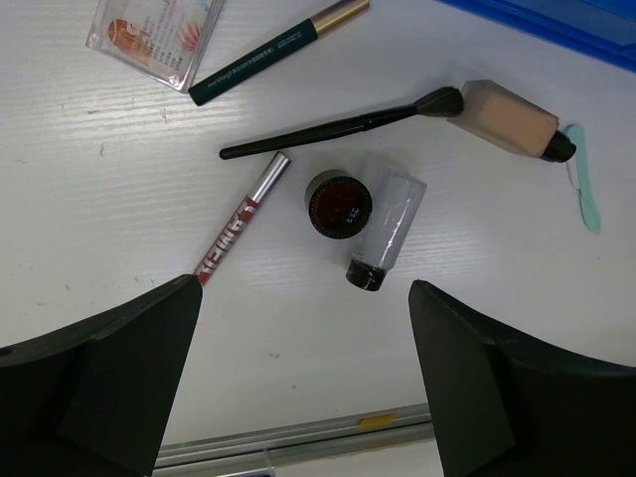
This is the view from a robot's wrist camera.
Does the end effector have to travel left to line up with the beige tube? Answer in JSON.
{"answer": false}
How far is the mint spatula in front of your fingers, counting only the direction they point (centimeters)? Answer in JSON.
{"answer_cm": 16.9}
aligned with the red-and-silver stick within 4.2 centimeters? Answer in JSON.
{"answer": false}
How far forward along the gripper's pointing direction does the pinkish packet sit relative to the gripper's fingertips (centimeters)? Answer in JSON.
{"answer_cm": 16.9}
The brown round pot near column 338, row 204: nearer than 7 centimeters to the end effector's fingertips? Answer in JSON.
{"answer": false}
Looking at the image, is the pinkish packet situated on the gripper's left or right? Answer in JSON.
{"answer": "left"}
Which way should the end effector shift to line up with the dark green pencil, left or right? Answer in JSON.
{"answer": "left"}
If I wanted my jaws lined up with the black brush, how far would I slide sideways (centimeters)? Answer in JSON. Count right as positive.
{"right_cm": 2.3}
